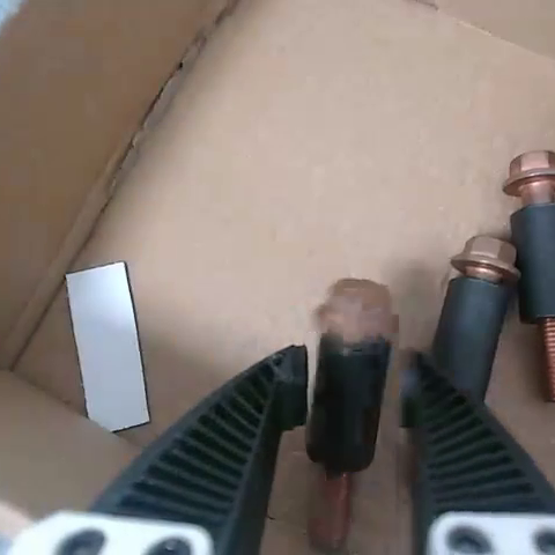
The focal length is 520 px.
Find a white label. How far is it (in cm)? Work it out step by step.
Pixel: (106, 345)
Endpoints: (94, 268), (122, 431)
Apparent size = sqrt((122 - 94)**2 + (431 - 268)**2) = 165 px
Actual size ~ 5.0 cm
Depth = focal length * actual size / apparent size = 520 * 5.0 / 165 = 15.8 cm
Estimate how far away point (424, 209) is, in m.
0.172
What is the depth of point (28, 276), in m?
0.148
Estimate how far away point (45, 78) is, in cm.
12.7
